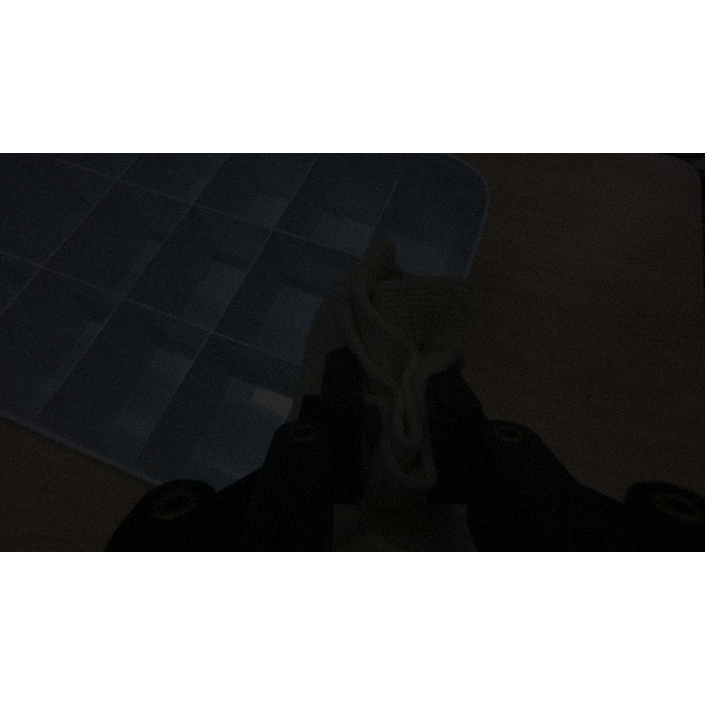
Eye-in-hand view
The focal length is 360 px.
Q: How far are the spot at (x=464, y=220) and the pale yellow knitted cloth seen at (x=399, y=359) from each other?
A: ~19 cm
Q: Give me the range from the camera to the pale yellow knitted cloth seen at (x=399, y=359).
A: ~9 cm
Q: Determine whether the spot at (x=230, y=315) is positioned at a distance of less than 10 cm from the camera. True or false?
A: false
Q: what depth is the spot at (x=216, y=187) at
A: ~26 cm
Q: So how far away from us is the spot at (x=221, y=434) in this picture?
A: ~24 cm
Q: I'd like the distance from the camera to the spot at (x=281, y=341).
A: ~26 cm
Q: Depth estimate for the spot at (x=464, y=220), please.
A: ~24 cm
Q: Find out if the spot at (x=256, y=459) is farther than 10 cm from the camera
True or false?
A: true
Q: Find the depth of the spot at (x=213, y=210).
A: ~24 cm
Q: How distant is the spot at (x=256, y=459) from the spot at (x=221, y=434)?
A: ~3 cm
